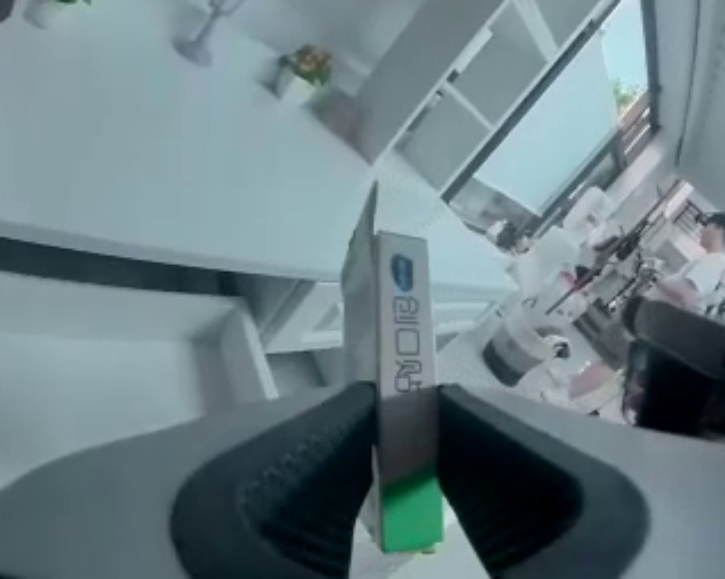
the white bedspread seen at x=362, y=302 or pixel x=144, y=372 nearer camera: not in view
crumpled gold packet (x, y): can't see any crumpled gold packet
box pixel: x=404, y=322
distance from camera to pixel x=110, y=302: 32.3 cm
